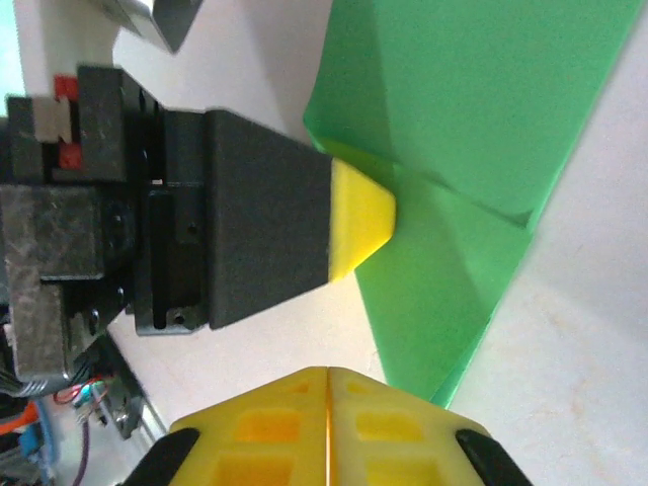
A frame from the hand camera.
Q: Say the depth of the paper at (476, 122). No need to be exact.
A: 5 in
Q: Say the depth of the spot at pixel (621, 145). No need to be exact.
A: 4 in
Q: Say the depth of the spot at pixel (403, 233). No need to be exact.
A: 6 in
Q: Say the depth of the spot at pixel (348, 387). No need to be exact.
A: 3 in
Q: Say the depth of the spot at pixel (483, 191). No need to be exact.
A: 5 in
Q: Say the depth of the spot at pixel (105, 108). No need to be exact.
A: 3 in
